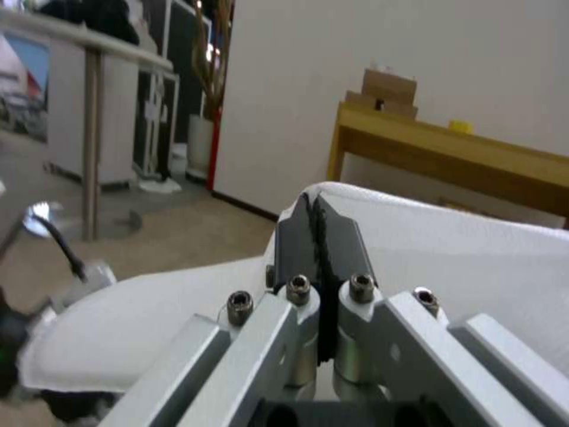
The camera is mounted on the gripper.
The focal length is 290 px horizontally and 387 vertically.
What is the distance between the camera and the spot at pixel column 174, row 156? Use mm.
About 2973 millimetres.
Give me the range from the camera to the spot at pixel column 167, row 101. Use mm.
About 2484 millimetres.
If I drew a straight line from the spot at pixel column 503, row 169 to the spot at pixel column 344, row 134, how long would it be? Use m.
About 0.881 metres.
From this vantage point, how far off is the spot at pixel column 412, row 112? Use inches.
About 64.6 inches.
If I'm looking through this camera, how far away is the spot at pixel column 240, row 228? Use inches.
About 83.5 inches.
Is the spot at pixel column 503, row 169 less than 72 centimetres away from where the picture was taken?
No.
